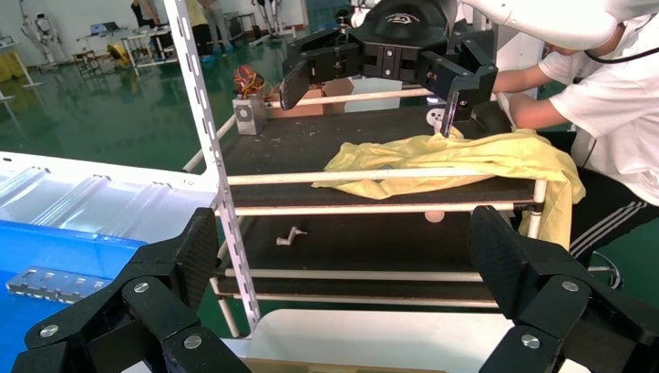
Query: What's the camera depth reading for point [416, 202]?
Result: Around 137.7 centimetres.
Query: Which sits further from the lens, point [40, 341] or point [285, 262]?
Result: Point [285, 262].
Query: Does point [601, 139] appear deeper in the image than point [116, 234]? Reply YES or NO.
Result: YES.
Query: Please determine whether point [617, 70] is closer to the camera than point [0, 258]. Reply YES or NO.
Result: NO.
